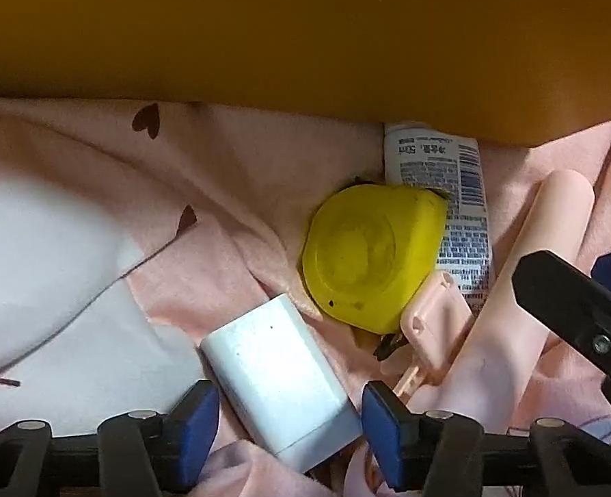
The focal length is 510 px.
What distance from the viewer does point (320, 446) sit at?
146mm

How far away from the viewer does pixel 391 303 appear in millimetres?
179

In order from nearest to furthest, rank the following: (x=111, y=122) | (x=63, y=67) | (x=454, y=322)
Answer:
(x=63, y=67), (x=111, y=122), (x=454, y=322)

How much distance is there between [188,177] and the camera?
17.2 centimetres

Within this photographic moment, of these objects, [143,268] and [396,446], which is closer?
[396,446]

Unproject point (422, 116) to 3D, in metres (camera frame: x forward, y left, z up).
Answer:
(0.191, -0.045, 0.051)

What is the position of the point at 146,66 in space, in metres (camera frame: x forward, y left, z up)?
(0.142, 0.047, 0.055)

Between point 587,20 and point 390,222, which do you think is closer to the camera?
point 587,20

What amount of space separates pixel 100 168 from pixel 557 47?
0.144m

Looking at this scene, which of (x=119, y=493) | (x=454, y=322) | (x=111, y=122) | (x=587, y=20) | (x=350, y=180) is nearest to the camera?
(x=119, y=493)

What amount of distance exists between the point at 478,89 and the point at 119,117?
0.120 meters

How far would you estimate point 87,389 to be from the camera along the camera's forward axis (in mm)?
141

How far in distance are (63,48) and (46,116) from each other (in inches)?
1.40

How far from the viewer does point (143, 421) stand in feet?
0.324

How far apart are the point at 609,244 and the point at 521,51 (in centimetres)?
13.7

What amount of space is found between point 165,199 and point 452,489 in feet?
0.430

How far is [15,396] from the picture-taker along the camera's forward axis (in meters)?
0.127

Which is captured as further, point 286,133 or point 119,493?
point 286,133

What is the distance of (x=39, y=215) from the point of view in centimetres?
14.2

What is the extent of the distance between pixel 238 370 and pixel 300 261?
2.32 inches

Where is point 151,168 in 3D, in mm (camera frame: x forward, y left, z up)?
(167, 52, 27)

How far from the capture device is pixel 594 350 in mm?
125

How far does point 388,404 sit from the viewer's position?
0.123m
